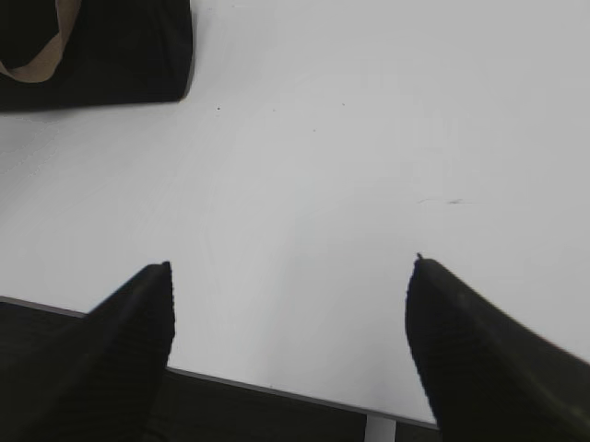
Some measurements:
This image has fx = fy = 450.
**Need depth of the bag at column 112, row 47 from the camera. Write "absent" for anything that's not in the picture.**
About 0.400 metres.

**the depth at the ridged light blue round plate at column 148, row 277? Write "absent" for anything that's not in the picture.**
absent

